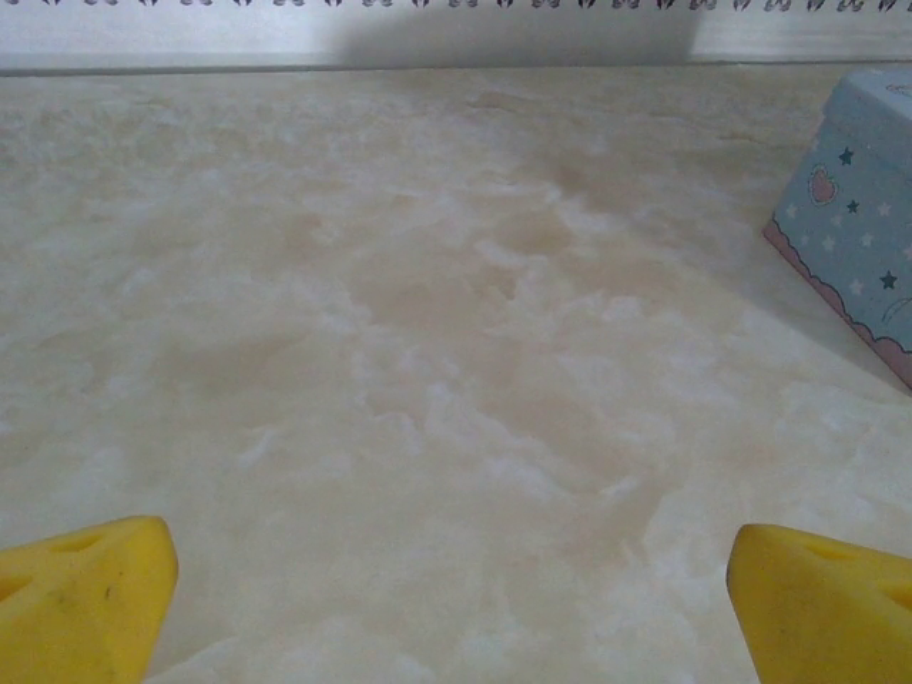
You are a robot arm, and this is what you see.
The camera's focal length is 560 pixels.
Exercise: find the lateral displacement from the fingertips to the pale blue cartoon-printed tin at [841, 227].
Right: 6.5 in.
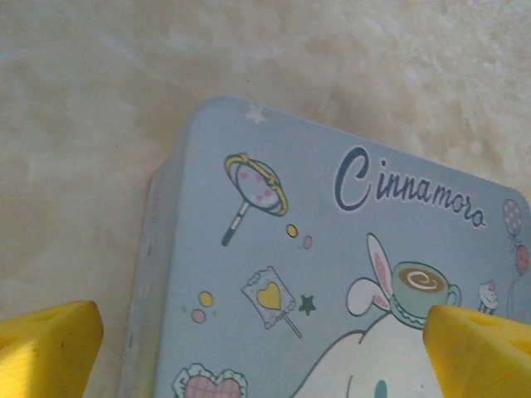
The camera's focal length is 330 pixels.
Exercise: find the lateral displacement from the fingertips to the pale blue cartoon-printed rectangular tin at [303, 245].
Right: 0.5 in.
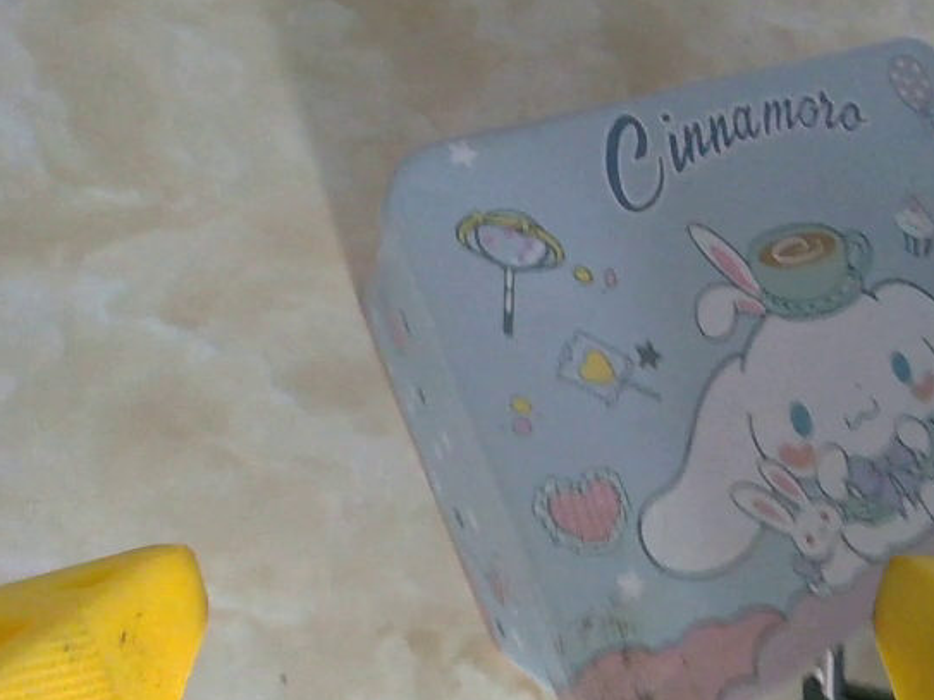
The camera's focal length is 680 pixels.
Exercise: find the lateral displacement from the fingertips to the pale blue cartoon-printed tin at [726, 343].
Right: 1.6 in.
